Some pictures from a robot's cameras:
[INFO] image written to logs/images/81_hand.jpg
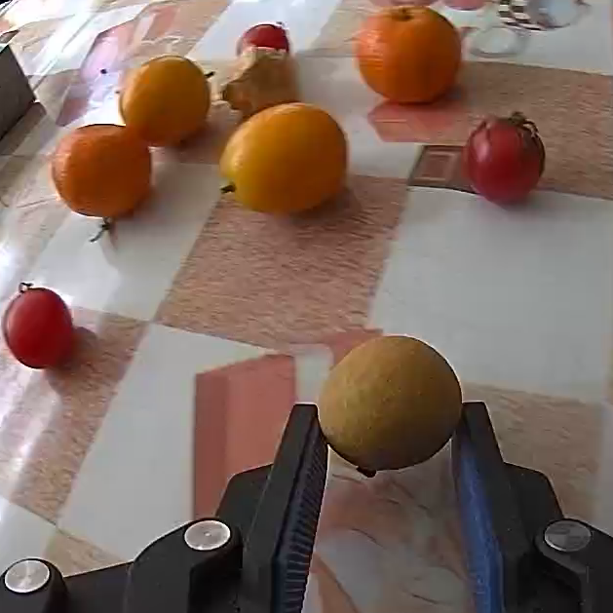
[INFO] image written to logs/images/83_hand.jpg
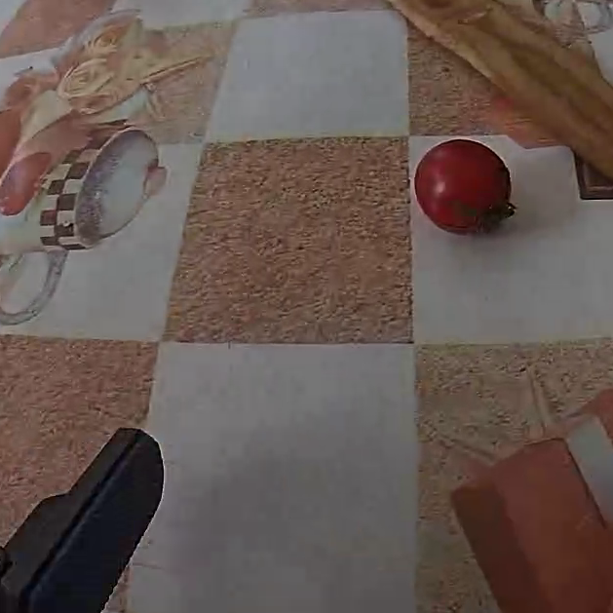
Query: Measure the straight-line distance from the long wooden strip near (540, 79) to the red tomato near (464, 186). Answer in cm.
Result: 5.2 cm.
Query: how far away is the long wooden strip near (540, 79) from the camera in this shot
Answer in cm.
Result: 16.5 cm.
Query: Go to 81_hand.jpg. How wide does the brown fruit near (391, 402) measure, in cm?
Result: 2.6 cm.
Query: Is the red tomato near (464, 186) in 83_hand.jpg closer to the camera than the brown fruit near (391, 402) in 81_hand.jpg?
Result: No.
